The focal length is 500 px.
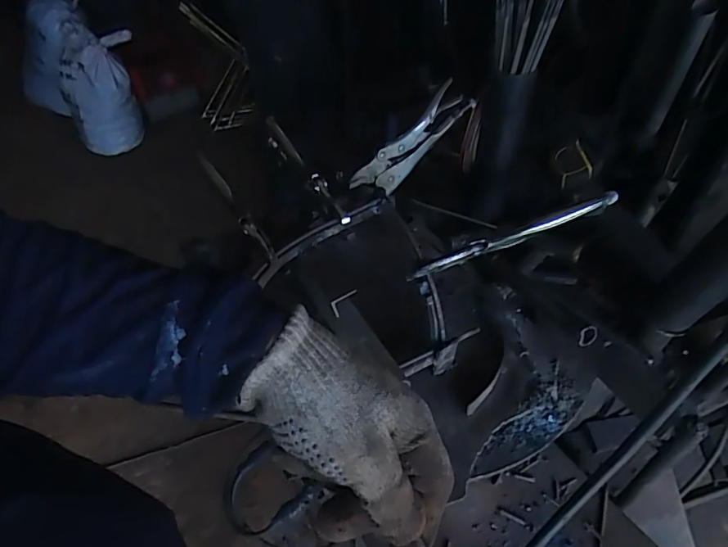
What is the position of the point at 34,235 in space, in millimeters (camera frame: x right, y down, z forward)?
(-189, -22, 286)

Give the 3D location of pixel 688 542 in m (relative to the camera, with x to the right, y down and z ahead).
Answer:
(0.669, 0.554, 1.028)

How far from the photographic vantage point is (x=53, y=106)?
2.350 meters

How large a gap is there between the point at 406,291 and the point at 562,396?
194 mm

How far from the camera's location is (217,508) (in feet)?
3.870

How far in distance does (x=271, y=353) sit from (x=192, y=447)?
3.854 ft

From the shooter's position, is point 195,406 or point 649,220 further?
point 649,220

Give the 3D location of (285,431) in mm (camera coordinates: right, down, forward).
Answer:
(-40, 81, 256)

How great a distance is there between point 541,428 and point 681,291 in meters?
0.191

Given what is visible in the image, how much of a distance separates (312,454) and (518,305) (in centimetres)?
40.2

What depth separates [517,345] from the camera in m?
0.520

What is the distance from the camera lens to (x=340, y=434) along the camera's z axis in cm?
24.8

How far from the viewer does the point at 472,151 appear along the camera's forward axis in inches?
25.33

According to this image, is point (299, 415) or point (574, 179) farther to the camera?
point (574, 179)

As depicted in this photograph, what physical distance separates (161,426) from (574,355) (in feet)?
3.759

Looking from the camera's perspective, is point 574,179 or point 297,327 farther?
point 574,179

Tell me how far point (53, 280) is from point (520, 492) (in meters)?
0.680

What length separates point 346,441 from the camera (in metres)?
0.247

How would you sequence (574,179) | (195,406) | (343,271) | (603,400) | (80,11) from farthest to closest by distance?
(80,11)
(603,400)
(574,179)
(343,271)
(195,406)

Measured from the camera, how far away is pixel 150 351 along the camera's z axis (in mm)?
270

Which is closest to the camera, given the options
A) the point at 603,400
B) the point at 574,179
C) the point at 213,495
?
the point at 574,179

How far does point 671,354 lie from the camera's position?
1.833ft

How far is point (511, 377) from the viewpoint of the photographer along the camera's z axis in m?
0.497
